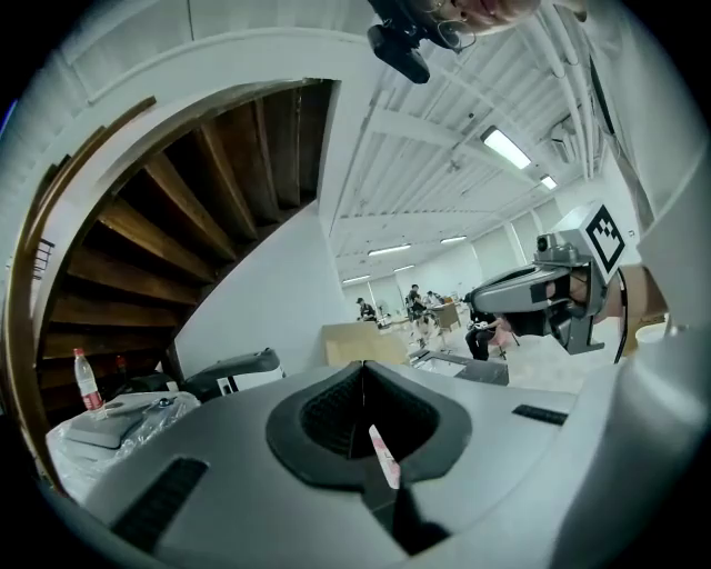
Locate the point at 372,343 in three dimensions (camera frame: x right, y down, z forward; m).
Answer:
(0.110, 0.445, 1.154)

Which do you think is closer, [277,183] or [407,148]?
[277,183]

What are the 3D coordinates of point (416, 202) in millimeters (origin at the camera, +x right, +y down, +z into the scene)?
(997, -1347, 2607)

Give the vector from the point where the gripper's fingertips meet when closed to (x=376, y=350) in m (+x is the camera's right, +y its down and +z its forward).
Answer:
(0.122, 0.422, 0.994)

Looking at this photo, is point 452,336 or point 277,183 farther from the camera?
point 452,336

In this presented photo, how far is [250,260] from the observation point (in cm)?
140.9

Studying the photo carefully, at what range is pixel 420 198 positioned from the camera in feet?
8.207

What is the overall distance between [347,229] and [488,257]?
5.387m

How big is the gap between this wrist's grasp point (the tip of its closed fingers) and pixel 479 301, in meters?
0.122

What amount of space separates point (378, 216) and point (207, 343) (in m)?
2.841

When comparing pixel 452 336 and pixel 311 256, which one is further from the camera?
pixel 452 336

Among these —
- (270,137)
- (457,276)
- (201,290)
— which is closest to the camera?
(270,137)

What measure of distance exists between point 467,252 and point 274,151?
21.205 ft

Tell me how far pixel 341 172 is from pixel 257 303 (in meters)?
1.394

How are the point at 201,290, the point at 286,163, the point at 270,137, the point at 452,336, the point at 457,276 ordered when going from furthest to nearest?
the point at 457,276 → the point at 452,336 → the point at 201,290 → the point at 286,163 → the point at 270,137

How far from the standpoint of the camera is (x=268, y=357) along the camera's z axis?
104.1cm

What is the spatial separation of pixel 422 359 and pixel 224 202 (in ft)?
6.680

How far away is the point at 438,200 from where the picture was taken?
2.691 metres

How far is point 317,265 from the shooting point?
1690 millimetres

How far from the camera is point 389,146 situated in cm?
137.3

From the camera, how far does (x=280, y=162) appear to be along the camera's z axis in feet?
3.323

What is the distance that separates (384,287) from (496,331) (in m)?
3.821

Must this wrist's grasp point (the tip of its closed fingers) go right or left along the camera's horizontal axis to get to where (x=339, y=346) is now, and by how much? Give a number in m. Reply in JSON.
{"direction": "left", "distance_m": 0.131}

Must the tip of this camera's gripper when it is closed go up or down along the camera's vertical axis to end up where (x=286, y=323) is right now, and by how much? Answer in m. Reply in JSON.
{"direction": "down", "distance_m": 0.338}

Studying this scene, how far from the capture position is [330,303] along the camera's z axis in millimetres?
1676

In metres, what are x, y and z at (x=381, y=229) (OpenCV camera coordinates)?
(0.490, -1.059, 3.268)

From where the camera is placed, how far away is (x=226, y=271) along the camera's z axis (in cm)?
127.8
